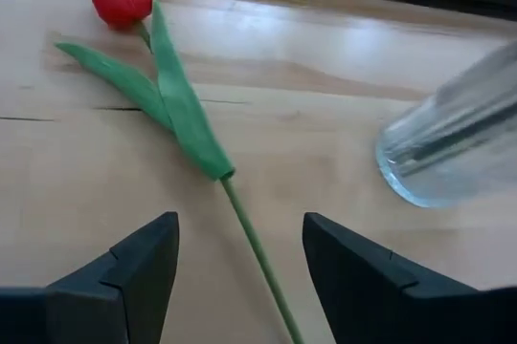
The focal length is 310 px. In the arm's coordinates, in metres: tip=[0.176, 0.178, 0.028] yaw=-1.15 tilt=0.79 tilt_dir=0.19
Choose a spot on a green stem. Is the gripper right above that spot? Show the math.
Green stem: pixel (245, 221)
Where the gripper would land: (216, 250)
Error right in the picture ≈ 0.012 m
Error up in the picture ≈ 0.013 m
Picture right, in the arm's axes = (cos(yaw), sin(yaw)) = (cos(-1.15), sin(-1.15)) = (0.408, -0.913)
Picture up, in the arm's axes = (-sin(yaw), cos(yaw)) = (0.913, 0.408)
Move = error right × picture right + error up × picture up = 0.012 × (0.408, -0.913) + 0.013 × (0.913, 0.408) = (0.017, -0.006) m
Goal = tip + move = (0.176, 0.178) + (0.017, -0.006) = (0.193, 0.172) m
Distance to move = √(0.017² + (-0.006)²) = 0.018 m
Lined up (within 0.02 m)? 0.018 < 0.02, so yes
